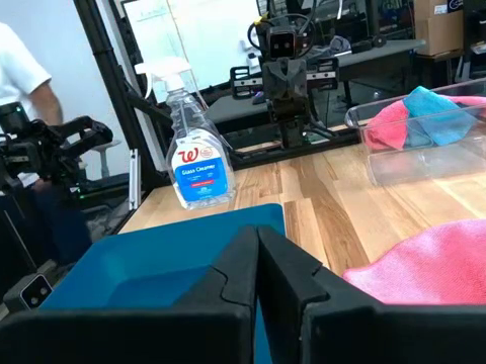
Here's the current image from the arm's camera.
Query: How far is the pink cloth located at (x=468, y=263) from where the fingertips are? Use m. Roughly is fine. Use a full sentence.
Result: The pink cloth located at (x=468, y=263) lies roughly 0.27 m from the fingertips.
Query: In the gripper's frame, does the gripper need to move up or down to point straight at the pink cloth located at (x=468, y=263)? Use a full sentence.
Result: In gripper coordinates, pointing straight at the pink cloth located at (x=468, y=263) requires the gripper to move down.
